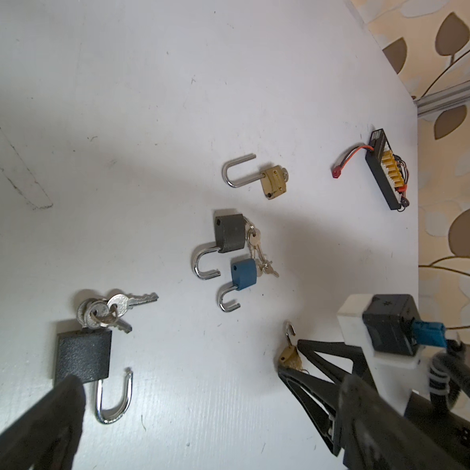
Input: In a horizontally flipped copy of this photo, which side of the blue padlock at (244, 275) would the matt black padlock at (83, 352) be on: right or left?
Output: Right.
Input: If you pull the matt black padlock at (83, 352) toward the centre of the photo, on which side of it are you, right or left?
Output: Right.
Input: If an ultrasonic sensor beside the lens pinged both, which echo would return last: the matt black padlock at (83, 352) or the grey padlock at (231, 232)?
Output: The grey padlock.
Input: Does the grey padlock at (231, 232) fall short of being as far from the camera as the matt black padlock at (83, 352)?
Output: No.
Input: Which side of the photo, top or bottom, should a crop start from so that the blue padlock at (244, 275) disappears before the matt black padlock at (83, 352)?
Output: Top.
